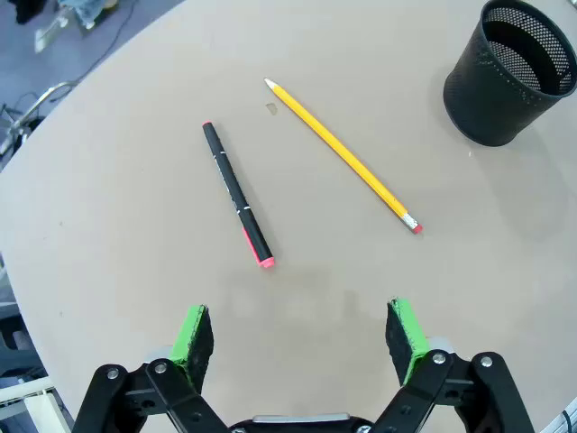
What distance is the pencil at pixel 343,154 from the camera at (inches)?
The depth is 9.9 in.

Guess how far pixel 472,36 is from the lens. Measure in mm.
I'd say 169 mm.

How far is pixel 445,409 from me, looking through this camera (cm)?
21.7 cm, roughly.

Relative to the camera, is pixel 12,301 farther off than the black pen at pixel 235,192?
Yes

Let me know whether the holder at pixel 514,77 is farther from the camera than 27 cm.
No

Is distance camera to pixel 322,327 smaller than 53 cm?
Yes

